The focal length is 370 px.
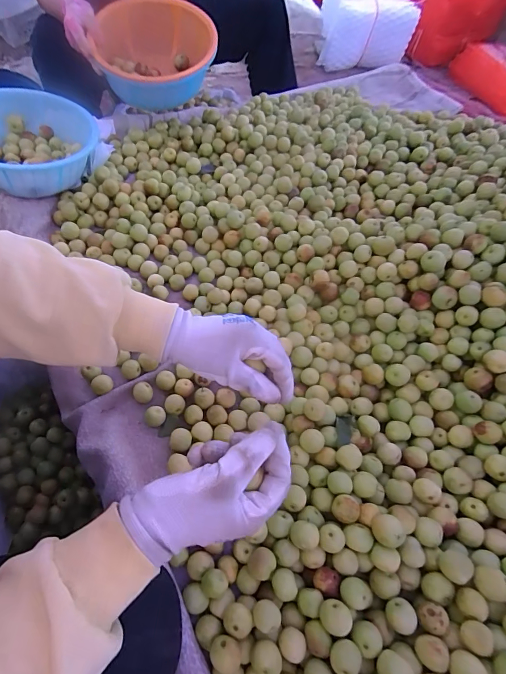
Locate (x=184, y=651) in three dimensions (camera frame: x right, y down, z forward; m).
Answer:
(-0.072, 0.325, 0.355)

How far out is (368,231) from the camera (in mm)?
741

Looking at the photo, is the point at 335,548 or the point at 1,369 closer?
the point at 335,548

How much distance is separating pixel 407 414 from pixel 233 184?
56.3 centimetres

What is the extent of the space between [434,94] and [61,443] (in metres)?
1.37

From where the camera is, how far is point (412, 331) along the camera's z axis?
0.62 meters

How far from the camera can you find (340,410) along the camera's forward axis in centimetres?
55.6

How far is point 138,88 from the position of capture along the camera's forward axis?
78.7 cm

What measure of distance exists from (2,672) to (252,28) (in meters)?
1.64

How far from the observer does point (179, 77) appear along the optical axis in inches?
30.67

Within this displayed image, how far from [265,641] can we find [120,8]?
121.6 cm

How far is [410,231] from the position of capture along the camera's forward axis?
0.70 metres

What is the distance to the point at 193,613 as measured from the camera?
0.39 metres

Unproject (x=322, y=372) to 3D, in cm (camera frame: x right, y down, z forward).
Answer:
(10.0, 5.8, 57.8)

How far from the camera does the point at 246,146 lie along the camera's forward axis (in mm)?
882

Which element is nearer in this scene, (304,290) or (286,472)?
(286,472)

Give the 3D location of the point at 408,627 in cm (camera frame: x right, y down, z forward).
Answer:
(15.4, 29.9, 38.7)

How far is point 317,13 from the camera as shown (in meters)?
1.81

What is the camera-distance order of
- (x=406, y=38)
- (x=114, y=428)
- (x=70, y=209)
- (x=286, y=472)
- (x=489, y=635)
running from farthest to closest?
(x=406, y=38)
(x=70, y=209)
(x=114, y=428)
(x=489, y=635)
(x=286, y=472)

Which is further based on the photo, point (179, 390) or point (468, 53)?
point (468, 53)

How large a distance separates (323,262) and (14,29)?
217.9 centimetres

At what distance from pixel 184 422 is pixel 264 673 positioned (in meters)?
0.28

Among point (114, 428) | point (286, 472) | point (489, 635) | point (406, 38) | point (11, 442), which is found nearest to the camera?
point (286, 472)
